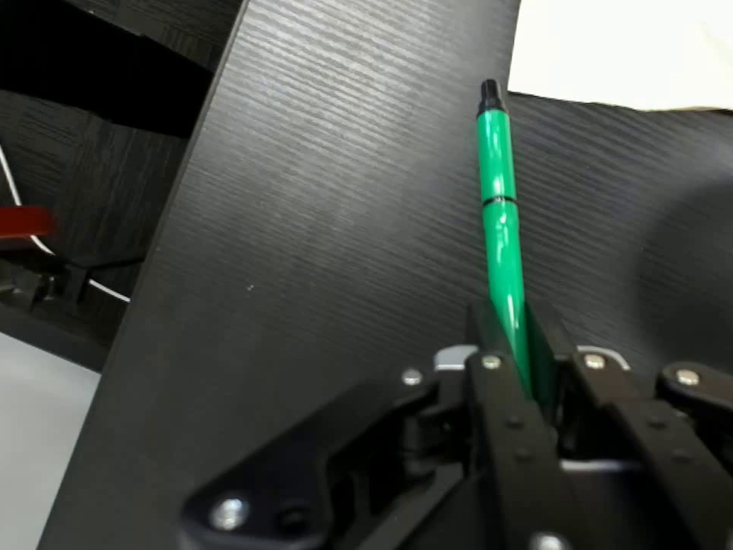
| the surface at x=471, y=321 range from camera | 157 mm. |
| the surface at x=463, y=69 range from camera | 240 mm. |
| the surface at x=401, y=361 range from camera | 261 mm. |
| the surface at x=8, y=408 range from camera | 931 mm. |
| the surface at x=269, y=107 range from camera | 250 mm. |
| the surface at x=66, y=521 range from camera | 288 mm. |
